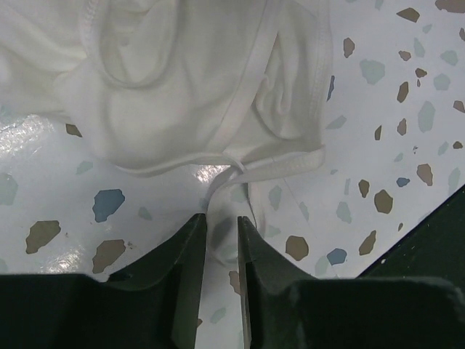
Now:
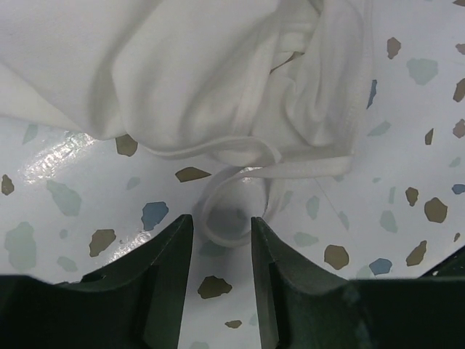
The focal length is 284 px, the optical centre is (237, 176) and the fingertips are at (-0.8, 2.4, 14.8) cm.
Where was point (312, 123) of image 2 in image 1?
[279, 116]
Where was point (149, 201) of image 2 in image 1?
[102, 188]
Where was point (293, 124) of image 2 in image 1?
[261, 117]
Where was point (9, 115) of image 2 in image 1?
out of view
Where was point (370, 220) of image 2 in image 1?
[328, 211]
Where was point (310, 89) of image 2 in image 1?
[279, 83]
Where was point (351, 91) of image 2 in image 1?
[314, 86]
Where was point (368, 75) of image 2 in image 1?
[327, 71]
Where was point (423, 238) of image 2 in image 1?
[373, 228]
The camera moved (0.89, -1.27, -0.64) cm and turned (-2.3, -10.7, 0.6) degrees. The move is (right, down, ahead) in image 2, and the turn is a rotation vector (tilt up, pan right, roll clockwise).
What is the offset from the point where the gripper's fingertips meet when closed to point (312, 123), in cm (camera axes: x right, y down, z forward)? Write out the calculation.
In image 1: (279, 116)
Lens distortion: small
Corrected for the turn = (279, 116) rotated by (2.3, 10.7, -0.6) degrees = (335, 100)
Disparity in x = 335 − 312 = 23 px
Pixels from centre = 335 − 237 = 98 px
Depth = (focal length × move right − pixels from centre × move ahead) / disparity = (284 × 0.89 − 98 × (-0.64)) / 23 = (252.76 − (-62.72)) / 23 = 315.48 / 23 = 13.7 cm
Right of the camera = (x − centre x) × depth / focal length = (312 − 237) × 13.7 / 284 = 3.6 cm
Down from the camera = (y − centre y) × depth / focal length = (123 − 176) × 13.7 / 284 = -2.6 cm
Offset = (right, down, depth) − fingertips = (3.6, -2.6, 13.7) − (-0.8, 2.4, 14.8) = (4.4, -5.0, -1.1) cm
Between the fingers? no
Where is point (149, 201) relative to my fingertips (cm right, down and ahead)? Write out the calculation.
In image 1: (102, 188)
Lens distortion: small
Corrected for the turn = (102, 188) rotated by (2.3, 10.7, -0.6) degrees = (163, 177)
Disparity in y = 177 − 201 = -24 px
Pixels from centre = 177 − 176 = 1 px
Depth = (focal length × move down − pixels from centre × move ahead) / disparity = (284 × (-1.27) − 1 × (-0.64)) / (-24) = (-360.68 − (-0.64)) / (-24) = -360.04 / (-24) = 15.0 cm
Right of the camera = (x − centre x) × depth / focal length = (149 − 237) × 15.0 / 284 = -4.6 cm
Down from the camera = (y − centre y) × depth / focal length = (201 − 176) × 15.0 / 284 = 1.3 cm
Offset = (right, down, depth) − fingertips = (-4.6, 1.3, 15.0) − (-0.8, 2.4, 14.8) = (-3.8, -1.1, 0.2) cm
Between the fingers? maybe
